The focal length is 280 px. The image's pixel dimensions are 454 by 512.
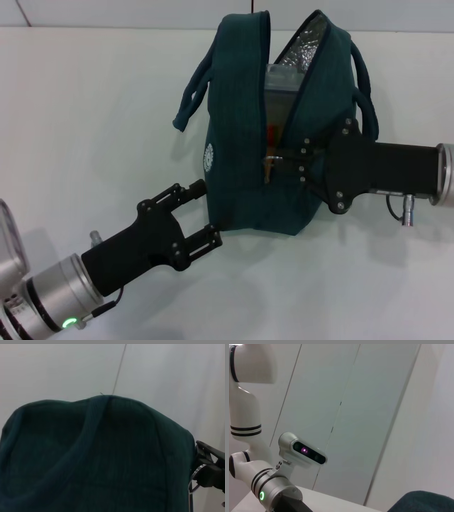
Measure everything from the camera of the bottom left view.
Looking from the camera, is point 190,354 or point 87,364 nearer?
point 87,364

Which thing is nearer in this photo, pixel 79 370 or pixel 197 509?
pixel 79 370

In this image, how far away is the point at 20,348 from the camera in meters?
0.489

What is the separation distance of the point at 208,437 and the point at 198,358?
1.560 ft

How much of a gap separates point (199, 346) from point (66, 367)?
2.279 feet

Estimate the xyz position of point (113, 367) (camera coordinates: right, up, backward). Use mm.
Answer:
(1, 154, -704)

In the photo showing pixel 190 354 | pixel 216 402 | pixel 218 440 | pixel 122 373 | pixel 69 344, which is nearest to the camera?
pixel 69 344

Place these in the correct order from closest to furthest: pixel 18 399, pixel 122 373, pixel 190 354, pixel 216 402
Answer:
pixel 18 399, pixel 122 373, pixel 190 354, pixel 216 402

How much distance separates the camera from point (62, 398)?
1.935ft

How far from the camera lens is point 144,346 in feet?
2.619

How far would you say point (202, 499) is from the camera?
1575mm

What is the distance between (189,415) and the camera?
1.160 m

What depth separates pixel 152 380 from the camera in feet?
2.863

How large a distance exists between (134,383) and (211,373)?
2.047ft

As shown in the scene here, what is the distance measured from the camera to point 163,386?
934 millimetres

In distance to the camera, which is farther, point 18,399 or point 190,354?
point 190,354

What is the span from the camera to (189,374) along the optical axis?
1078 millimetres

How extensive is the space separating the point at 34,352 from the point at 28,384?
0.060 metres

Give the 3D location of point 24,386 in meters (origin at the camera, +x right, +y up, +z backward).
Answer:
(-0.163, 0.078, -0.510)

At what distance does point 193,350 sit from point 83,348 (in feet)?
1.952

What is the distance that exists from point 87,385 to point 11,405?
0.665ft

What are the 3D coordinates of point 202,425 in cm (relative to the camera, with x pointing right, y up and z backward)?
(42.5, 1.1, -132.3)

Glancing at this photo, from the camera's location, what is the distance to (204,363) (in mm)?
1181
